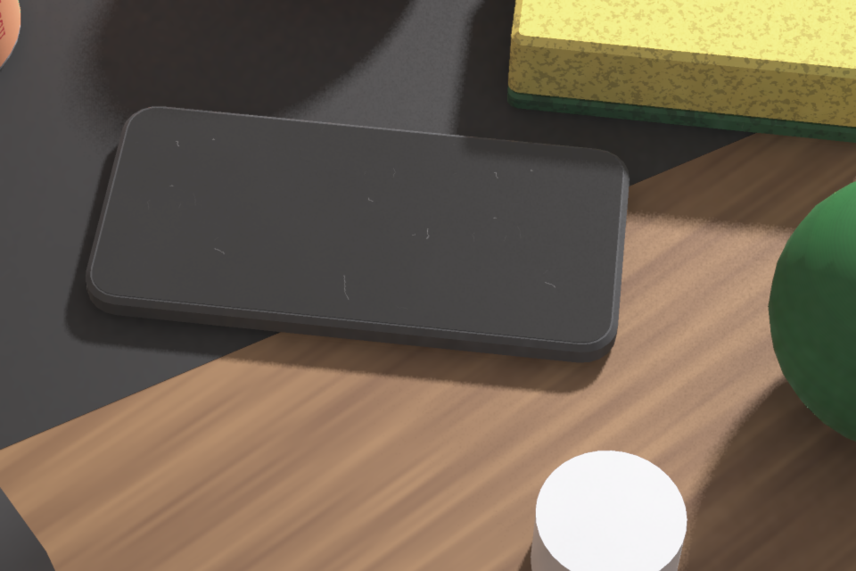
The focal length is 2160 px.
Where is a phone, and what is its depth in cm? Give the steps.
Position in the image: (363, 234)
Edges: (103, 207), (623, 259)
Size in the image = √((623 − 103)² + (259 − 207)²) = 523 px
True size ≈ 14.4 cm
Distance = focal length × true size / size in the image = 2160 × 14.4 / 523 = 59.5 cm
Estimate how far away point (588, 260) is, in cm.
58.8
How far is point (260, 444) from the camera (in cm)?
56.3
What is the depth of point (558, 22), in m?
0.609
